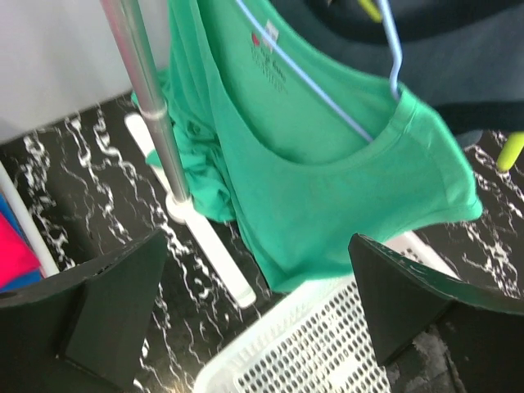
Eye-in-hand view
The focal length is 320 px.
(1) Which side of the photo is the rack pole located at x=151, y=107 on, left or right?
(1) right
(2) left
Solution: (2)
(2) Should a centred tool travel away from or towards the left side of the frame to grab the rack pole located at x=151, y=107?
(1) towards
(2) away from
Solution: (1)
